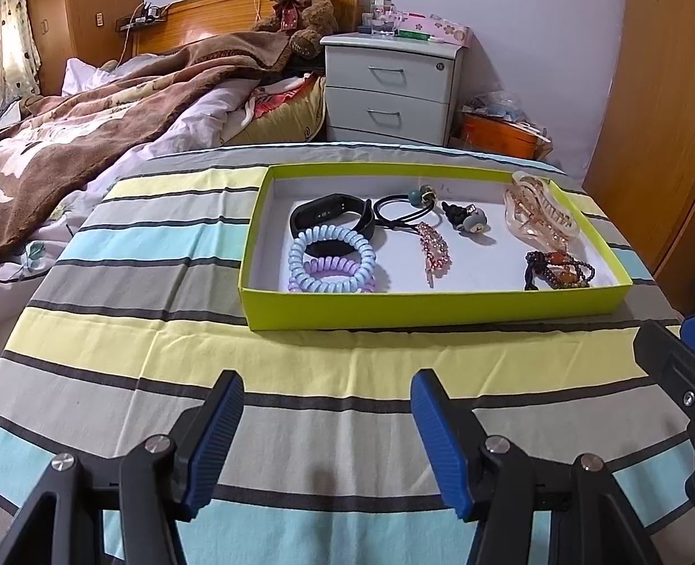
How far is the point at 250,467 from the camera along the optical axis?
0.141 meters

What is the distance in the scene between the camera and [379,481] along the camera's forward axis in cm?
14.0

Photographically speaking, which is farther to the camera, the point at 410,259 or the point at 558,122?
the point at 558,122

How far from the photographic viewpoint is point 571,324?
0.208 meters

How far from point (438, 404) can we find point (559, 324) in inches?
6.64

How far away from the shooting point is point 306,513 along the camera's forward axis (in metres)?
0.128

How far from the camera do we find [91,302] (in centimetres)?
20.4

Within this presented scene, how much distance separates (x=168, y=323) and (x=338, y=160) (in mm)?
249

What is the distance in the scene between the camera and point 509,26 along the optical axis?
941 millimetres

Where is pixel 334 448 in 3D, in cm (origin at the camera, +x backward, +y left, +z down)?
(-15.1, 0.5, 8.0)

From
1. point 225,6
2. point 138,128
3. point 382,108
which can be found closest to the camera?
point 138,128

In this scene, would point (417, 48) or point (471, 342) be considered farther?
point (417, 48)

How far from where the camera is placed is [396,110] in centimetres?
93.9

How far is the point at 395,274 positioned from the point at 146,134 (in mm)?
680

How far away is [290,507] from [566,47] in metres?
1.541

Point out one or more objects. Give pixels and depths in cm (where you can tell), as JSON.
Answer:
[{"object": "black band", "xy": [331, 213]}, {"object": "beaded bracelet", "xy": [557, 269]}, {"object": "pink beaded clip", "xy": [434, 249], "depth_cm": 25.1}, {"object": "lime-green tray", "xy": [432, 302], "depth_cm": 18.5}, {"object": "black hair elastic", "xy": [400, 207]}, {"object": "striped tablecloth", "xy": [331, 349], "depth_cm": 19.2}]

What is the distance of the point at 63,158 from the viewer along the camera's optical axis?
0.490 m

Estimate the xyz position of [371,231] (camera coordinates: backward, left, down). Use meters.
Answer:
(-0.252, -0.018, -0.037)
